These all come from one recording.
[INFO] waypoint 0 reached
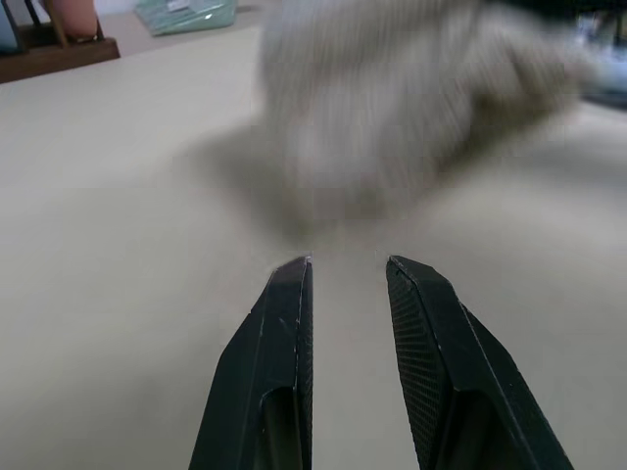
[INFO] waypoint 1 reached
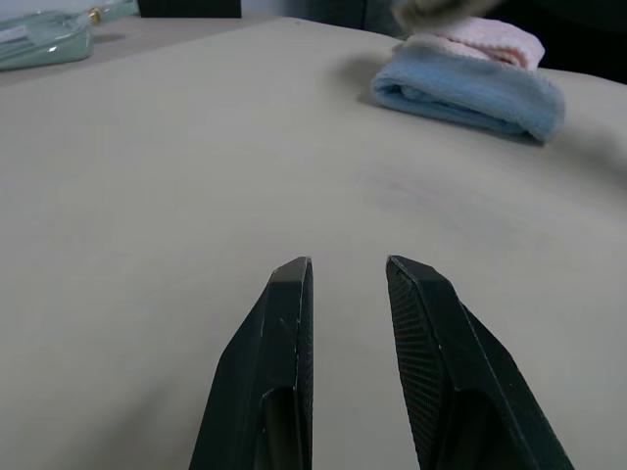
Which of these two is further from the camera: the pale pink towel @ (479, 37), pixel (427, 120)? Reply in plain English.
Of the pale pink towel @ (479, 37) and pixel (427, 120), the one farther from the camera is the pale pink towel @ (479, 37).
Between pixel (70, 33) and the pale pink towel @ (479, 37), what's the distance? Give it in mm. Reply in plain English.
The Euclidean distance from pixel (70, 33) to the pale pink towel @ (479, 37) measures 475 mm.
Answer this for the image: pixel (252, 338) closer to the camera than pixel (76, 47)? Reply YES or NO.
YES
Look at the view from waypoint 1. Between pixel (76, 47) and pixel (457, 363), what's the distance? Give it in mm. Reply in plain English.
As the crow flies, pixel (76, 47) to pixel (457, 363) is 520 mm.
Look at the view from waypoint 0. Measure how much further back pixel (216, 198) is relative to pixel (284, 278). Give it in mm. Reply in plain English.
The distance from the camera to pixel (216, 198) exceeds that to pixel (284, 278) by 141 mm.
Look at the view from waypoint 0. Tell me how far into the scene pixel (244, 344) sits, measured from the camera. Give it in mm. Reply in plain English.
Along the camera's viewing axis, pixel (244, 344) is 66 mm out.
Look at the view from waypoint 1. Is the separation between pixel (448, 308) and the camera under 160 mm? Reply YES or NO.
YES
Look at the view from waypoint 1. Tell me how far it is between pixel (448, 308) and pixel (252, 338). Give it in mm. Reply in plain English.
The direct distance between pixel (448, 308) and pixel (252, 338) works out to 35 mm.
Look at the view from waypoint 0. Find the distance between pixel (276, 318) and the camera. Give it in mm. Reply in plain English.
The depth of pixel (276, 318) is 69 mm.
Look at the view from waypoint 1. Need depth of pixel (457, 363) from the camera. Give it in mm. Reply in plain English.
The distance from the camera to pixel (457, 363) is 61 mm.
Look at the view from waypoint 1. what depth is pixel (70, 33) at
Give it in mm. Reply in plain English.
In camera coordinates, pixel (70, 33) has a depth of 433 mm.
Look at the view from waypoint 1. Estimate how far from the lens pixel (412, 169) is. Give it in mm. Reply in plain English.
Pixel (412, 169) sits 274 mm from the camera.
